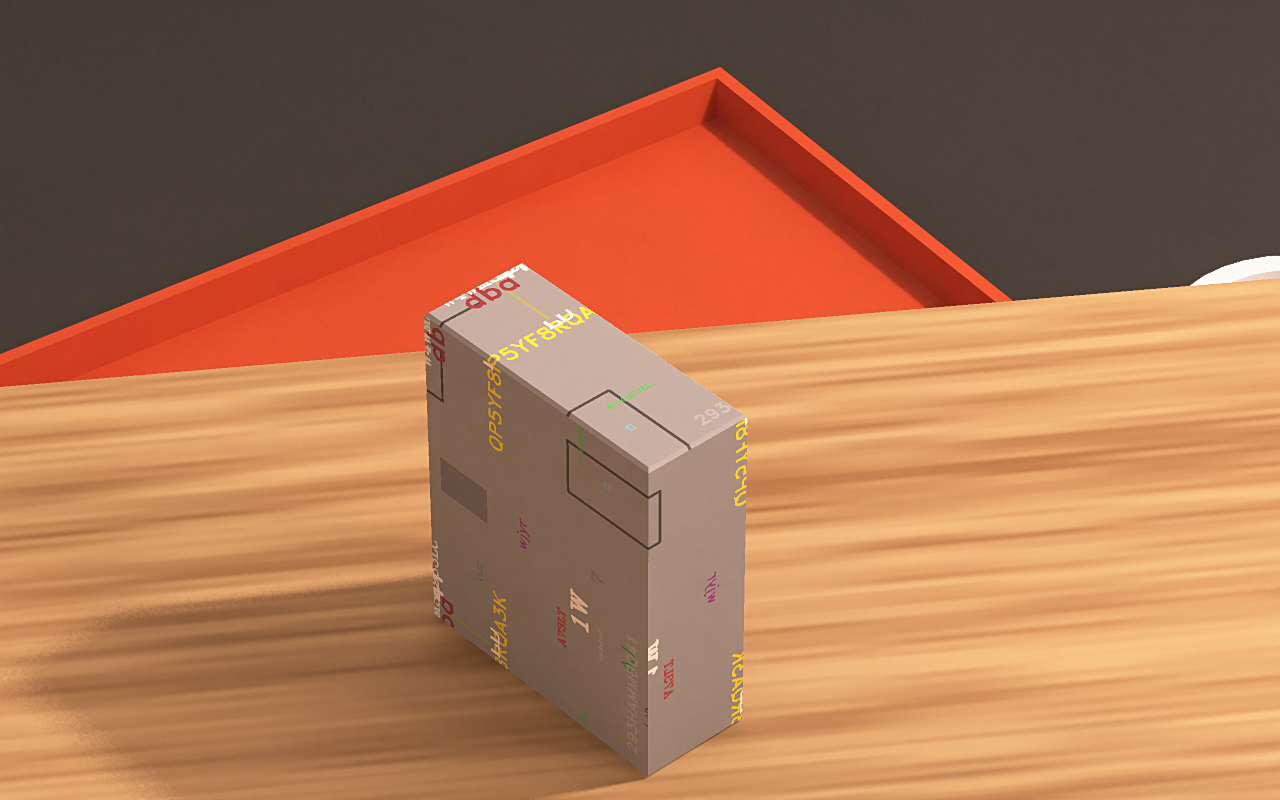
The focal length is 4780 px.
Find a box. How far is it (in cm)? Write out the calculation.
Position in the image: (587, 516)
Endpoints: (583, 305), (598, 737)
Apparent size = √((598 - 583)² + (737 - 305)²) = 432 px
True size ≈ 9.8 cm
Distance from the camera = focal length · true size / apparent size = 4780 · 9.8 / 432 = 108.4 cm
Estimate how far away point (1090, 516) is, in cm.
112.6
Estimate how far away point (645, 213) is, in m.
1.628
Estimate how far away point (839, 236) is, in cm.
161.8
